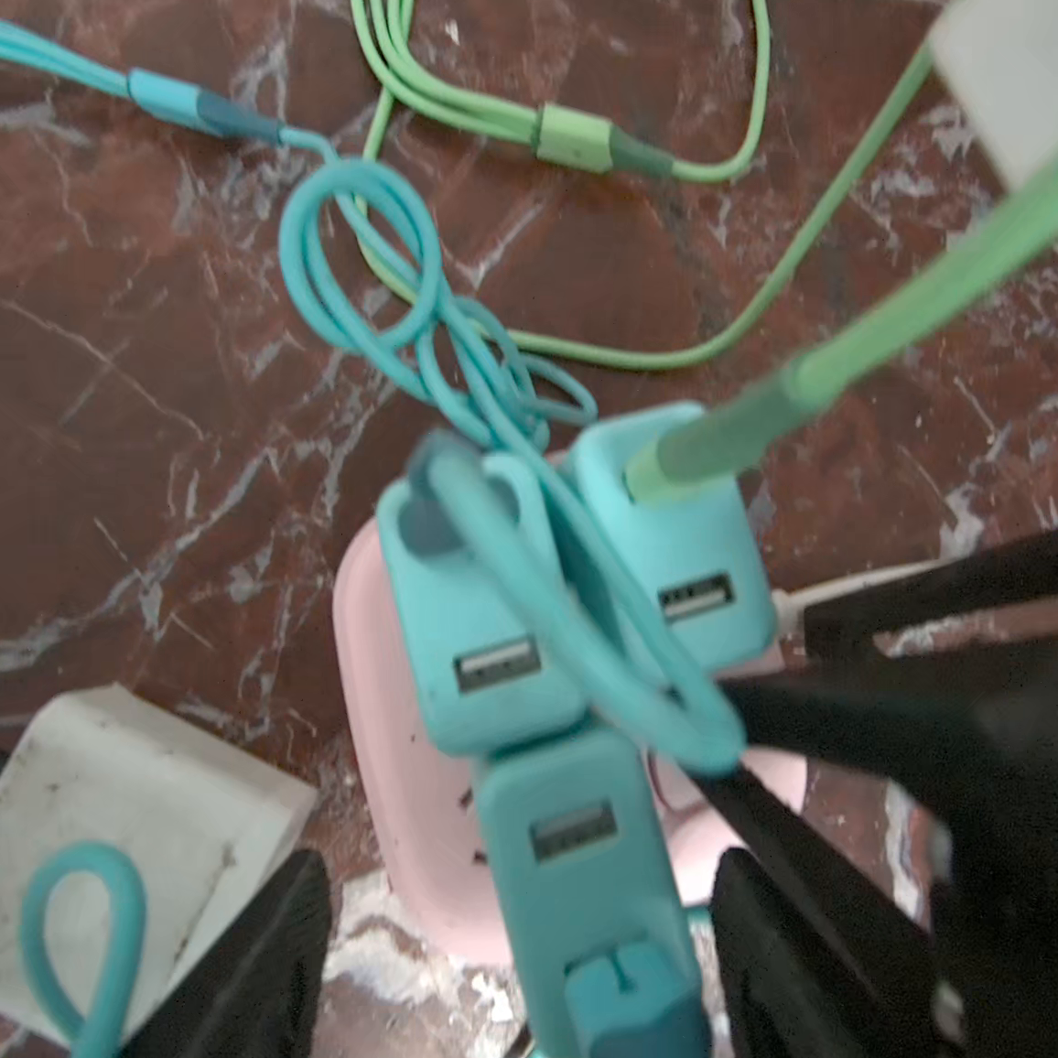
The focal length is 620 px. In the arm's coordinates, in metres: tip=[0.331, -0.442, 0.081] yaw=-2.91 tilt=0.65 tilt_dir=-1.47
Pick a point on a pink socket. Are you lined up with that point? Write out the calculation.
Pink socket: at (398, 845)
Where the gripper would land if it went straight down: (516, 891)
Offset right in the picture ≈ -0.020 m
Offset up in the picture ≈ -0.003 m
Picture right, in the arm's axes = (cos(yaw), sin(yaw)) = (cos(-2.91), sin(-2.91)) = (-0.973, -0.230)
Picture up, in the arm's axes = (-sin(yaw), cos(yaw)) = (0.230, -0.973)
Move = offset right * picture right + offset up * picture up = -0.020 * (-0.973, -0.230) + (-0.003) * (0.230, -0.973) = (0.019, 0.008) m
Target = tip + move = (0.331, -0.442) + (0.019, 0.008) = (0.350, -0.434) m
Length of the move = sqrt(0.019^2 + 0.008^2) = 0.021 m
Lined up (within 0.02 m)? 0.021 >= 0.02, so no
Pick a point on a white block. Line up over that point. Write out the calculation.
White block: at (178, 794)
Where the gripper would land if it went straight down: (516, 891)
Offset right in the picture ≈ -0.066 m
Offset up in the picture ≈ 0.007 m
Picture right, in the arm's axes = (cos(yaw), sin(yaw)) = (cos(-2.91), sin(-2.91)) = (-0.973, -0.230)
Picture up, in the arm's axes = (-sin(yaw), cos(yaw)) = (0.230, -0.973)
Move = offset right * picture right + offset up * picture up = -0.066 * (-0.973, -0.230) + 0.007 * (0.230, -0.973) = (0.066, 0.008) m
Target = tip + move = (0.331, -0.442) + (0.066, 0.008) = (0.397, -0.434) m
Length of the move = sqrt(0.066^2 + 0.008^2) = 0.066 m
Lined up already (within 0.02 m)? 0.066 >= 0.02, so no
